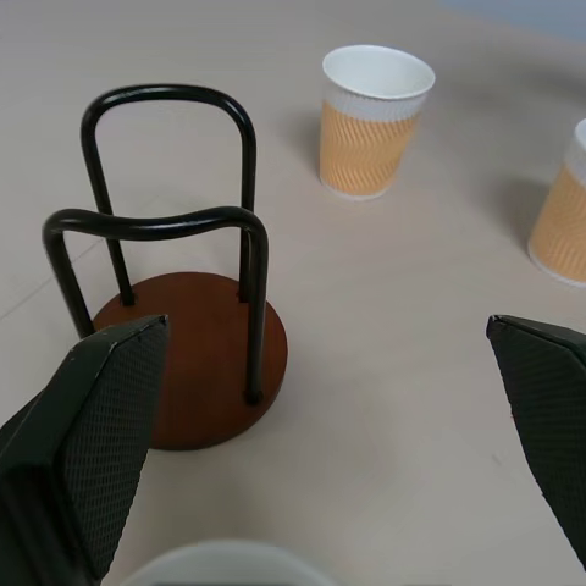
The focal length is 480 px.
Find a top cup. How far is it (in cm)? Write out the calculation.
Pixel: (377, 106)
Edge pixels: (330, 187), (388, 47)
Size in the image = sqrt((388 - 330)^2 + (187 - 47)^2) = 152 px
Real size ≈ 10.0 cm
Distance = focal length * real size / size in the image = 480 * 10.0 / 152 = 31.6 cm
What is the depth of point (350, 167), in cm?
33.1
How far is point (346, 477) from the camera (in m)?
0.221
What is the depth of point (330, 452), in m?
0.228
